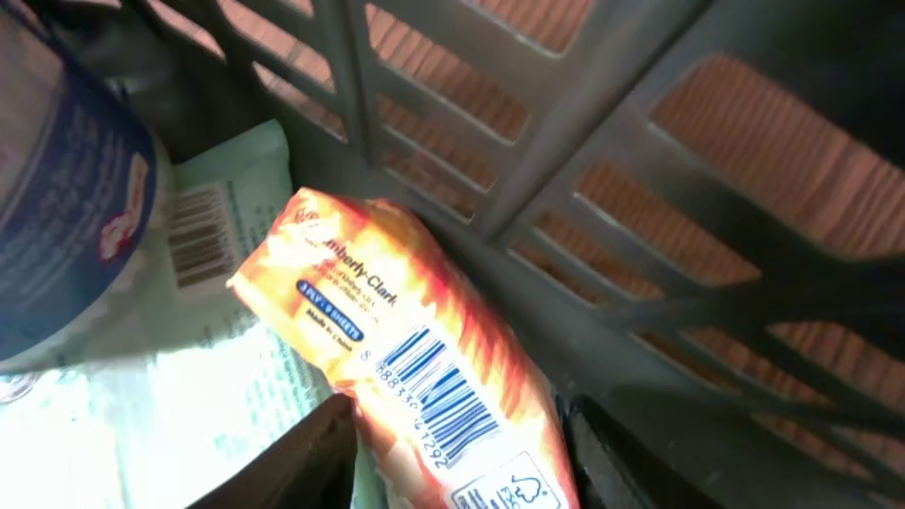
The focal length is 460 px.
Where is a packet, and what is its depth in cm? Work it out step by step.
Position in the image: (349, 282)
Edges: (357, 414), (487, 308)
Size in pixels = sqrt((487 - 357)^2 + (414 - 308)^2) = 168 px
Actual size: about 2.9 cm
Depth = focal length * actual size / size in pixels = 460 * 2.9 / 168 = 7.9 cm
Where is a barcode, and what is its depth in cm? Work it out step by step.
Position in the image: (457, 417)
Edges: (403, 342), (472, 445)
Size in pixels = sqrt((472 - 403)^2 + (445 - 342)^2) = 124 px
Actual size: about 2.1 cm
Depth = focal length * actual size / size in pixels = 460 * 2.1 / 124 = 7.8 cm
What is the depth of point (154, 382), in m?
0.102
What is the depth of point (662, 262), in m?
0.072
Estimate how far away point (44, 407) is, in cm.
9.9
